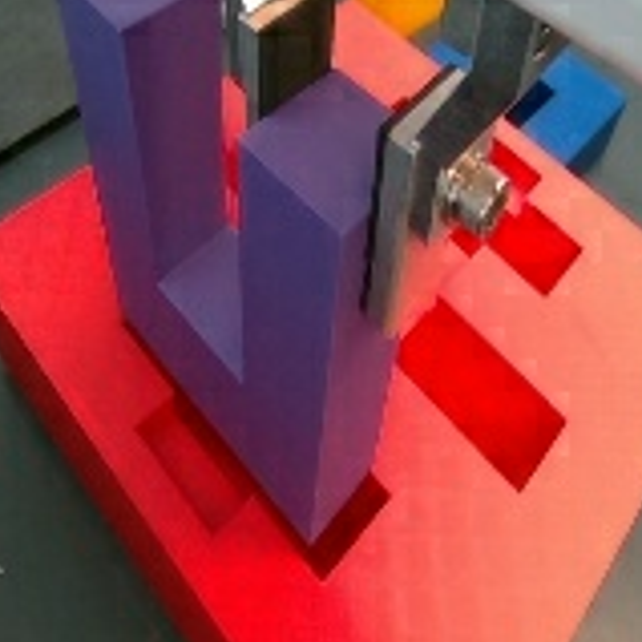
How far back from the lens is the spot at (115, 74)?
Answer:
Roughly 15.9cm.
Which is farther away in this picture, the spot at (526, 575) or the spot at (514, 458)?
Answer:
The spot at (514, 458) is the more distant one.
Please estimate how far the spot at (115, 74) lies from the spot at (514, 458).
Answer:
About 19.2cm, straight-line.
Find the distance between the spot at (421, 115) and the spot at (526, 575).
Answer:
Roughly 13.5cm.
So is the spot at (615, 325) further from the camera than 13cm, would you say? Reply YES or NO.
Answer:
YES
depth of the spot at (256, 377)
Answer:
It's about 16.9cm away.
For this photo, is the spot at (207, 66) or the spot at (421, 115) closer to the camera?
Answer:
The spot at (421, 115) is closer.
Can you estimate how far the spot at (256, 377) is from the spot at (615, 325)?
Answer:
Best guess: 16.7cm.
